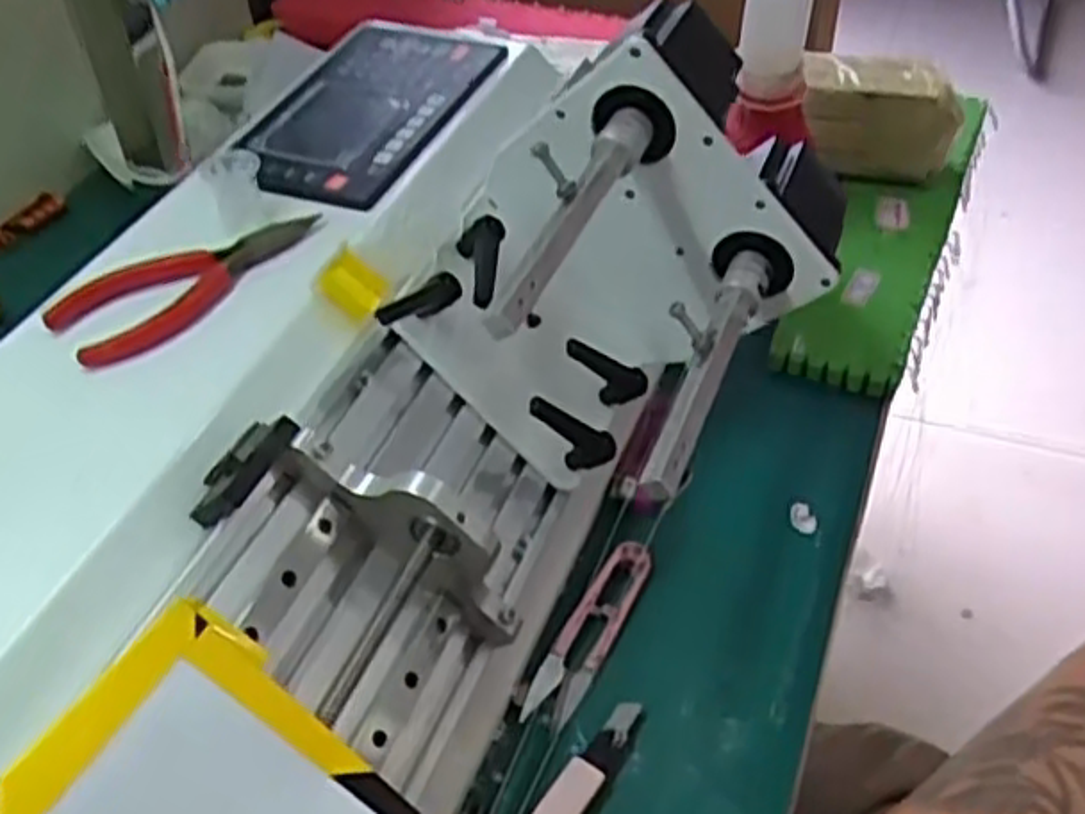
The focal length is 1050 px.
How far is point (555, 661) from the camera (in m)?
0.466
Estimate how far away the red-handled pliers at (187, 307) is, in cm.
45.2
